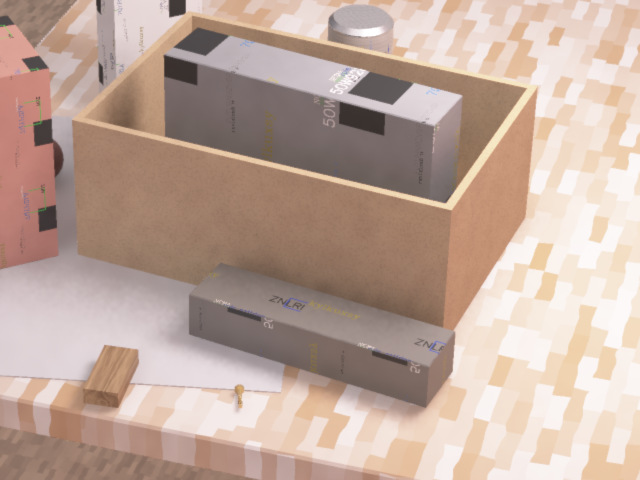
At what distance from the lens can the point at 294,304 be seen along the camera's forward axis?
1.50 meters

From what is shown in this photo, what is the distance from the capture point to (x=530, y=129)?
1626mm

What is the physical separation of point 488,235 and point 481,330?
0.253 feet

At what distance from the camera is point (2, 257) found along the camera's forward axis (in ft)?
5.22

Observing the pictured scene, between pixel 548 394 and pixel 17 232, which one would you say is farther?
pixel 17 232

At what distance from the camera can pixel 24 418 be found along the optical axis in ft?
4.82

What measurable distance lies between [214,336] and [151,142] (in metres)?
0.15

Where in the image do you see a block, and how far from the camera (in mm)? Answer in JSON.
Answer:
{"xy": [111, 376], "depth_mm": 1465}

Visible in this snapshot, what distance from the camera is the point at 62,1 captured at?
403.5 centimetres

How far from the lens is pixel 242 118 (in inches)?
61.00

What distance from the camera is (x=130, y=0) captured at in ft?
5.75

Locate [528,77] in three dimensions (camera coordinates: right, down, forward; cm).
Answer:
(18.8, -14.7, 188.4)

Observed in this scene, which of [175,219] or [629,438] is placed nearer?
[629,438]

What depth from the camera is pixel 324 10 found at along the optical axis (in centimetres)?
198.6

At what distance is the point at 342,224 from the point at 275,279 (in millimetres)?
69

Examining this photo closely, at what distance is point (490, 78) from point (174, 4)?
0.31m

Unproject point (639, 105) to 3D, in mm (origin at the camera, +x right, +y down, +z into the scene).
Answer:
(283, -119, 1845)
